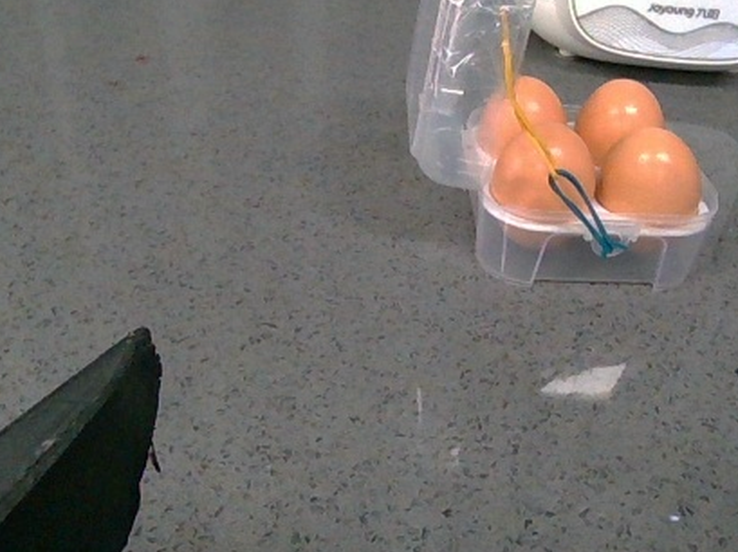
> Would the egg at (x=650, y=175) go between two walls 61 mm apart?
yes
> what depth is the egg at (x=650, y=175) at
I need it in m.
0.286
